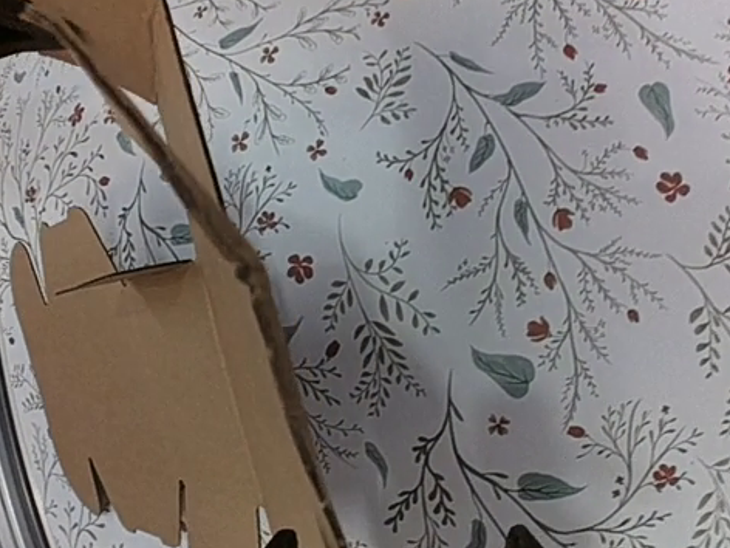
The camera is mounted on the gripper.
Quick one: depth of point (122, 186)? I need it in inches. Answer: ~13.5 in.
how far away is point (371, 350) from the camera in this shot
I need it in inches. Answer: ~10.5 in.
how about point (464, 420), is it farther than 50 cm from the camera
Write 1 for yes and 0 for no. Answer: 0
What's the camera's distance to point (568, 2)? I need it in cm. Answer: ~26.2 cm.
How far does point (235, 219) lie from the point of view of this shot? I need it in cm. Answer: ~30.6 cm.
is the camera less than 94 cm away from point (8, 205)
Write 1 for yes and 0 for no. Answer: 1
